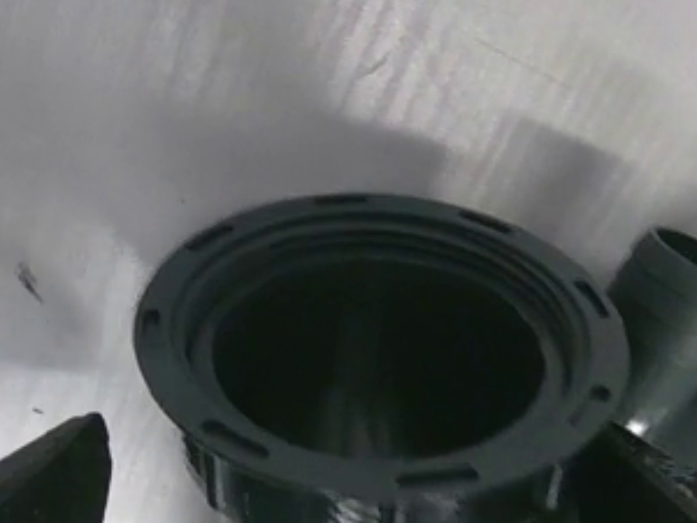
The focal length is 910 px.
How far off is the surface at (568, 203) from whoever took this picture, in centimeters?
17.5 centimeters.
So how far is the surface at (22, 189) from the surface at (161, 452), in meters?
0.059 meters.
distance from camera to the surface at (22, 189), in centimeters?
14.3 centimeters.
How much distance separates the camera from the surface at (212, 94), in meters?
0.145 meters.
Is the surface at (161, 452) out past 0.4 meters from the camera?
No.
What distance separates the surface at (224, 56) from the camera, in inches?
5.6 inches.
